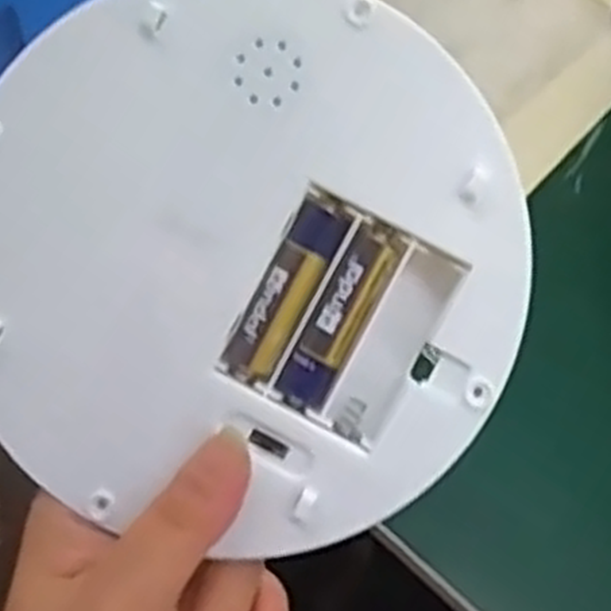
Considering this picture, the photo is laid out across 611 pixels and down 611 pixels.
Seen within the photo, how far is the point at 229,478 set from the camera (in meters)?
0.248

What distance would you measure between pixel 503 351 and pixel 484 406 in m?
0.015

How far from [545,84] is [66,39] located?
0.921 ft

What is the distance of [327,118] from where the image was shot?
9.97 inches

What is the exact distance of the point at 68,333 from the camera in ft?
0.859

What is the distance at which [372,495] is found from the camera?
0.852 feet

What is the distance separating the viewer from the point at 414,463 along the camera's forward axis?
0.258 meters

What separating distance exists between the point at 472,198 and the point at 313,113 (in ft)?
0.153

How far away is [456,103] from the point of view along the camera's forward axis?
247 millimetres

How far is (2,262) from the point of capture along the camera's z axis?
0.858ft

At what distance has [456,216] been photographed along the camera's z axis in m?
0.252

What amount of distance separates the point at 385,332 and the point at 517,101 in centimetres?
23.4

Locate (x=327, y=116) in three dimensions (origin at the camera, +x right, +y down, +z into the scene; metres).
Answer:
(0.006, -0.050, 0.253)

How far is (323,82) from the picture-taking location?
0.830ft

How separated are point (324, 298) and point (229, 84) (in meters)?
0.061

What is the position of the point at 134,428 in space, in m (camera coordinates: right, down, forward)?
(-0.045, 0.032, 0.262)

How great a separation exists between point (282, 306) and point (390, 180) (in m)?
0.044

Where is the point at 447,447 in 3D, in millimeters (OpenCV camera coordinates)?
(37, 36, 258)
